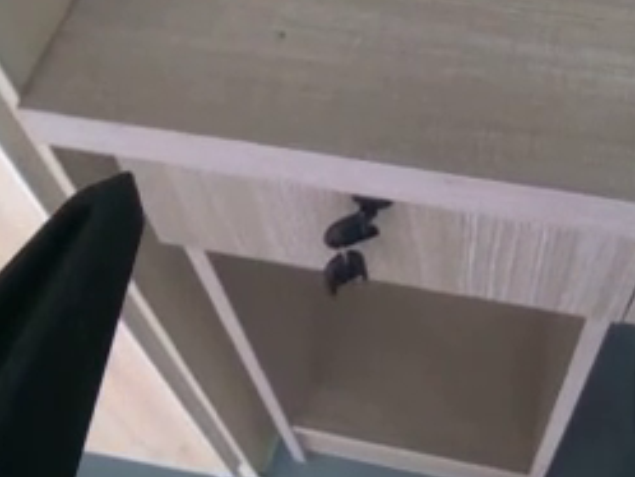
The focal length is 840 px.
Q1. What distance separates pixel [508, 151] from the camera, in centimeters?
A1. 38.8 centimeters

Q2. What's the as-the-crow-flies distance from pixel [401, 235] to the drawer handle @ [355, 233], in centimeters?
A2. 4.2 centimeters

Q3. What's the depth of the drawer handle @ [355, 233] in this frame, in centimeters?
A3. 43.7 centimeters

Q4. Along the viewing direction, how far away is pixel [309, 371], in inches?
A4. 38.6 inches

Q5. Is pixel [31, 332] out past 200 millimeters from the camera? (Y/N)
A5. N

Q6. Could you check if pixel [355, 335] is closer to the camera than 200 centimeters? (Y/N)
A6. Y

